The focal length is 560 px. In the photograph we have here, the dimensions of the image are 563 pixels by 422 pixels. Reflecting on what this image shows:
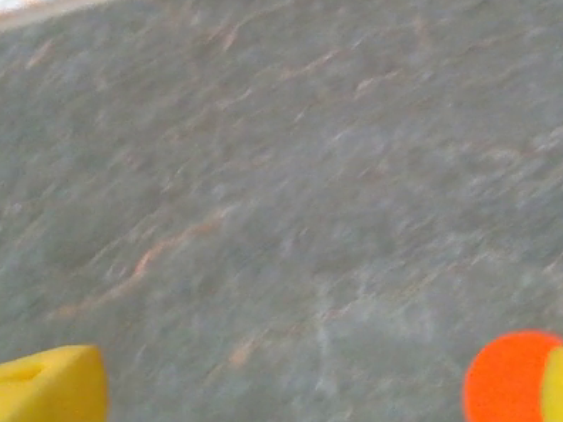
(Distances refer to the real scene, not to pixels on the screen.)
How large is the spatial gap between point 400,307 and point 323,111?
155mm

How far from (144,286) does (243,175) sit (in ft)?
0.373

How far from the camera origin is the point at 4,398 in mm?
76

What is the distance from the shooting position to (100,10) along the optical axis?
0.566 m

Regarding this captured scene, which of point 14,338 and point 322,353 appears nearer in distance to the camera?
point 322,353

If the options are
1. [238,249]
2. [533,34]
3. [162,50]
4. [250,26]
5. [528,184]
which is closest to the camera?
[528,184]

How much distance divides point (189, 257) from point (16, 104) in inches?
11.41

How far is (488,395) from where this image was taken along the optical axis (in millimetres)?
214

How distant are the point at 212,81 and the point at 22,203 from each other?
8.47 inches

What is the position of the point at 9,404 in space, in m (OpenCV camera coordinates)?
(-0.034, 0.024, 0.074)

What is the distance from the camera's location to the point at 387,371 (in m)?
0.339

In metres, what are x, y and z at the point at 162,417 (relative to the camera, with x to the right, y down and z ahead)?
(-0.081, 0.141, 0.400)

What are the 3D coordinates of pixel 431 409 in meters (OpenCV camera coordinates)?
(0.086, 0.114, 0.323)

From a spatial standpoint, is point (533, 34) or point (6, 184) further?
point (6, 184)

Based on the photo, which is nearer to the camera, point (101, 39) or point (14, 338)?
point (14, 338)

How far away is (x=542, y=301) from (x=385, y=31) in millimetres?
222

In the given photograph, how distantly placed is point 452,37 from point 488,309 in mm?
191

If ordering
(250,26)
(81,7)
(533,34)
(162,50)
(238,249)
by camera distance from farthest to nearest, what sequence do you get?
1. (81,7)
2. (162,50)
3. (250,26)
4. (238,249)
5. (533,34)

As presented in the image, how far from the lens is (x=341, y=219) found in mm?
380

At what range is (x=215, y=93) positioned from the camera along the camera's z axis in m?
0.464

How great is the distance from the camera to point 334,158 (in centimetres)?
39.6

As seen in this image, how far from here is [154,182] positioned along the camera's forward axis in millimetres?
465

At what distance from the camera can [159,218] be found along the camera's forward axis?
1.481 ft
